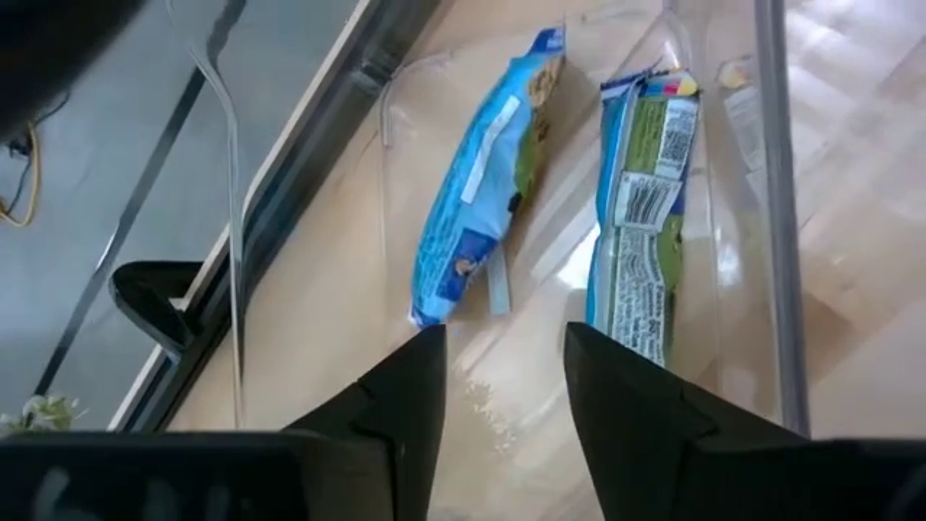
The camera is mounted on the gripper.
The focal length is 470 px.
Question: If the camera image were mistakenly flipped horizontally, would the multicoloured bar at (635, 217) appear to the right or left of the gripper?
Answer: left

Question: From the wrist camera's view, on which side of the gripper, left or right, could another object sit without sharing the multicoloured bar at (635, 217)'s side?
Answer: left

